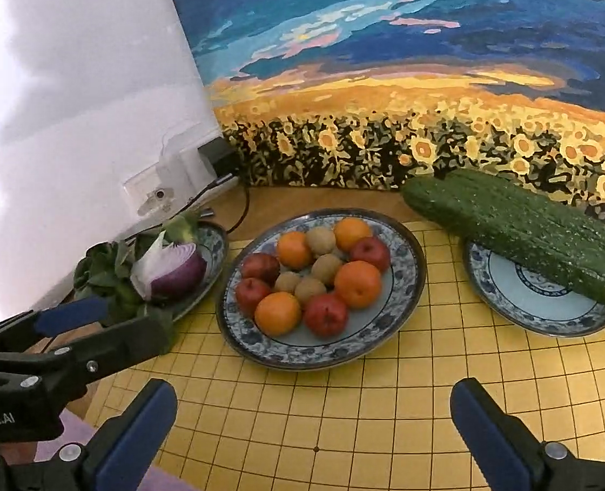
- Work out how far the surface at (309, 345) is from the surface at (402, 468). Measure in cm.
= 11
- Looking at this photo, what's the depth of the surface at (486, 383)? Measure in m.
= 0.17
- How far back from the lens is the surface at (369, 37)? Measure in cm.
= 27
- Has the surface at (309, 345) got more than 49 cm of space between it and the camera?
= no
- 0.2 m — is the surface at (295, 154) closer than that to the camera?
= no
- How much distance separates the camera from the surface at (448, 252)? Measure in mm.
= 272
